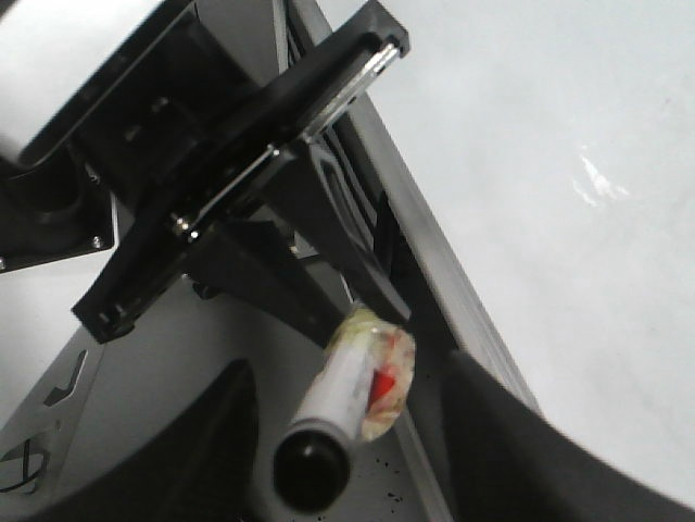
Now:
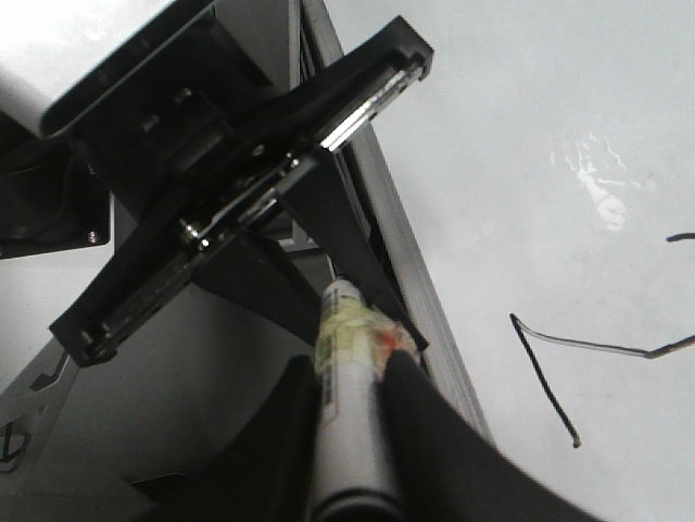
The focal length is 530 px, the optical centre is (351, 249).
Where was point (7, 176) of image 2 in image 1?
[5, 181]
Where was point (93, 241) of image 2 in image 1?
[98, 247]
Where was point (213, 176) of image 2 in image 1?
moved
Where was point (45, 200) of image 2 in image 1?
[46, 205]
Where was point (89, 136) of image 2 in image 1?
moved
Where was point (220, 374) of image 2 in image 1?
hidden
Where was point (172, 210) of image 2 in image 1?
moved
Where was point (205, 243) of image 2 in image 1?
moved
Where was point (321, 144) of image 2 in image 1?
moved
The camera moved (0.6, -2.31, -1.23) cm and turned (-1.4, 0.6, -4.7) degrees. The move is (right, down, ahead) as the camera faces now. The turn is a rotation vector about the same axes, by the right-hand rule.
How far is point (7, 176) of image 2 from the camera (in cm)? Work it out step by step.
Same point in image 1: (5, 181)
Lens distortion: small
Corrected for the turn = (5, 181) rotated by (1.4, -0.6, 4.7) degrees = (3, 139)
Parallax in y = 139 - 176 = -37 px
Pixels from centre = 139 - 249 = -110 px
Depth = (focal length * move down - pixels from centre * move ahead) / parallax = (530 * (-2.31) - (-110) * (-1.23)) / (-37) = (-1224.3 - 135.3) / (-37) = -1359.6 / (-37) = 36.7 cm
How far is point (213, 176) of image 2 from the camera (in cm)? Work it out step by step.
Same point in image 1: it moved, so can't triangulate
Depth ≈ 15.4 cm
